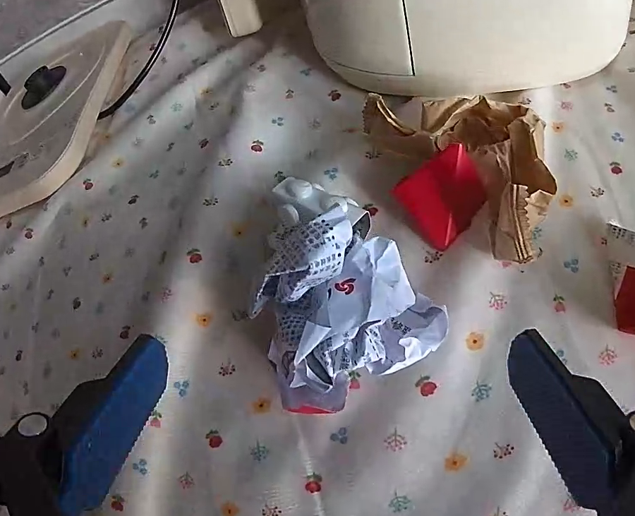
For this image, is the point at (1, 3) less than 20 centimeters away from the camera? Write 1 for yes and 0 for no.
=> 0
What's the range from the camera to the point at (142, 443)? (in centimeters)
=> 16.8 centimeters
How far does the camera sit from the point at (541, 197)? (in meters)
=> 0.147 meters
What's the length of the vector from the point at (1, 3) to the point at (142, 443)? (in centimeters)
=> 47.9 centimeters
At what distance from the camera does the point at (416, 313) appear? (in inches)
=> 6.1 inches
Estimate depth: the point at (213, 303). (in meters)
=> 0.199 meters
